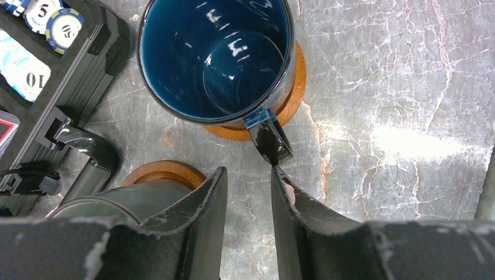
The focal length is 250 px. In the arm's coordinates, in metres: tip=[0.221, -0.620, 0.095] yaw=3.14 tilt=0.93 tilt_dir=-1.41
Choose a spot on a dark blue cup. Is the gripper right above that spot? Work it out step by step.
Dark blue cup: pixel (217, 44)
Where the gripper would land: (268, 164)
Gap right in the image ≈ -0.033 m
Gap up in the image ≈ 0.097 m
Image right, in the arm's axes = (cos(yaw), sin(yaw)) = (cos(3.14), sin(3.14)) = (-1.000, 0.002)
Image up, in the arm's axes = (-sin(yaw), cos(yaw)) = (-0.002, -1.000)
Move = gap right × image right + gap up × image up = -0.033 × (-1.000, 0.002) + 0.097 × (-0.002, -1.000) = (0.033, -0.097) m
Goal = tip + move = (0.221, -0.620) + (0.033, -0.097) = (0.254, -0.717) m
Length of the move = √(0.033² + (-0.097)²) = 0.102 m
Lined up (within 0.02 m)? 0.102 ≥ 0.02, so no
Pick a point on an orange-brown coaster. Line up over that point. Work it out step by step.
Orange-brown coaster: pixel (234, 132)
Where the gripper would land: (268, 164)
Gap right in the image ≈ -0.027 m
Gap up in the image ≈ 0.028 m
Image right, in the arm's axes = (cos(yaw), sin(yaw)) = (cos(3.14), sin(3.14)) = (-1.000, 0.002)
Image up, in the arm's axes = (-sin(yaw), cos(yaw)) = (-0.002, -1.000)
Move = gap right × image right + gap up × image up = -0.027 × (-1.000, 0.002) + 0.028 × (-0.002, -1.000) = (0.027, -0.028) m
Goal = tip + move = (0.221, -0.620) + (0.027, -0.028) = (0.248, -0.648) m
Length of the move = √(0.027² + (-0.028)²) = 0.039 m
Lined up before moving (within 0.02 m)? 0.039 ≥ 0.02, so no
